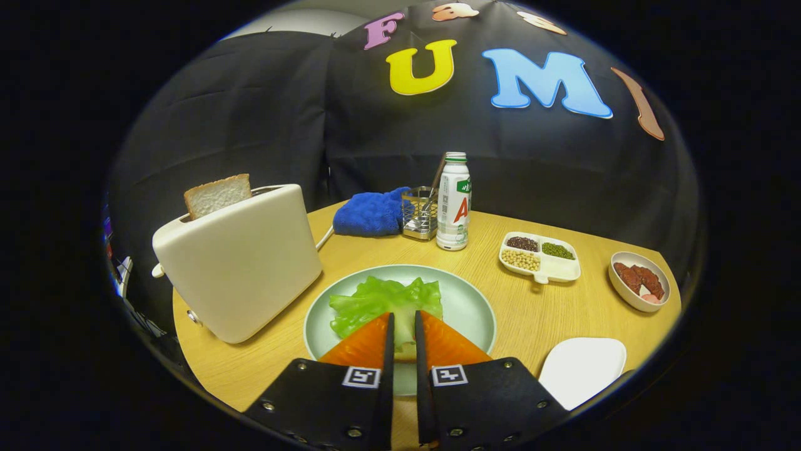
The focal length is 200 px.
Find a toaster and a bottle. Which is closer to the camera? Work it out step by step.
Toaster: pixel (241, 263), depth ≈ 16.5 cm
Bottle: pixel (454, 203), depth ≈ 34.3 cm
Comparison: 16.5 < 34.3
Closer to the camera: toaster
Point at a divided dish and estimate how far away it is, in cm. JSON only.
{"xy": [551, 266], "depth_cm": 27.9}
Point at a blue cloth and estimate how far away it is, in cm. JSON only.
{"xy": [369, 214], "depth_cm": 44.8}
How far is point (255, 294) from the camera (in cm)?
18.4
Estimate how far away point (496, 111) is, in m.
0.41
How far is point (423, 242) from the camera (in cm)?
42.9
